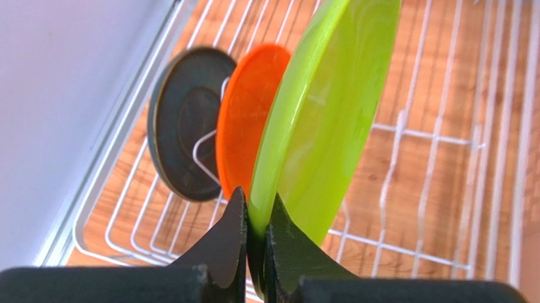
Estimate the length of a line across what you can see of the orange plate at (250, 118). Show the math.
Real span ≈ 12.0 cm
Edge pixels: (222, 190), (267, 43)
Span in pixels = √((267 - 222)² + (190 - 43)²) = 154 px
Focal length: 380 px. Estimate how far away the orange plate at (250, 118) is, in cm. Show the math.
Distance from the camera = focal length · real span / span in pixels = 380 · 12.0 / 154 = 29.6 cm
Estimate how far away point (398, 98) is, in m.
0.394
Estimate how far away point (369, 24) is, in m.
0.174
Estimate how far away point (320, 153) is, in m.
0.194
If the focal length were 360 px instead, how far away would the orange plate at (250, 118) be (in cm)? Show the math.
Distance from the camera = focal length · real span / span in pixels = 360 · 12.0 / 154 = 28.1 cm
